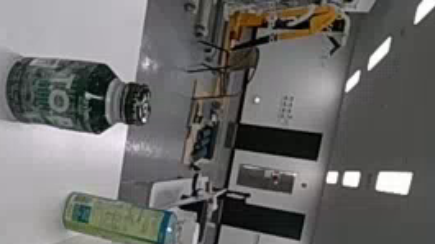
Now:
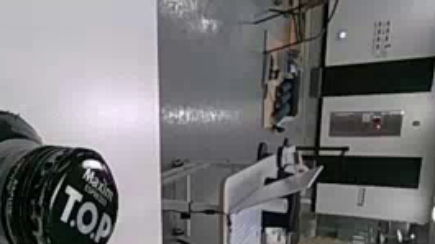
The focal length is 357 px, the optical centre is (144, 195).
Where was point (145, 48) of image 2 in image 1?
[131, 62]
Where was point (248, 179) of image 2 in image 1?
[169, 191]
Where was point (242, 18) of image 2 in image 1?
[178, 65]
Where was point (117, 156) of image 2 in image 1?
hidden
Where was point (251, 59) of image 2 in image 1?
[181, 102]
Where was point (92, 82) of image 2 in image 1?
hidden
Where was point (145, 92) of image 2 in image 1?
hidden
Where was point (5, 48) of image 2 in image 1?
[77, 41]
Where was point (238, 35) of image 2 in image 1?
[173, 79]
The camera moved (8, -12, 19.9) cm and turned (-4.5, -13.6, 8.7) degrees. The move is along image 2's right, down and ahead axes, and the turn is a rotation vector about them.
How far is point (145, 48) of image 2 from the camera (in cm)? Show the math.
Match in image 1: (131, 62)
Lens distortion: small
Without the rotation = (131, 62) rotated by (4.5, 13.6, -8.7) degrees = (194, 24)
Shift in x = 194 - 145 = 49 px
Pixels from centre = 194 - 144 = 50 px
Depth = (focal length × move right - pixels from centre × move ahead) / shift = (357 × 8 - 50 × 19.9) / 49 = (2856 - 995) / 49 = 1861 / 49 = 38.0 cm
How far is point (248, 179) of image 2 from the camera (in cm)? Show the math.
Match in image 1: (169, 191)
Lens distortion: small
Without the rotation = (169, 191) rotated by (4.5, 13.6, -8.7) degrees = (254, 151)
Shift in y = 151 - 179 = -28 px
Pixels from centre = 151 - 195 = -44 px
Depth = (focal length × move down - pixels from centre × move ahead) / shift = (357 × (-12) - (-44) × 19.9) / (-28) = (-4284 - (-875.6)) / (-28) = -3408.4 / (-28) = 121.7 cm
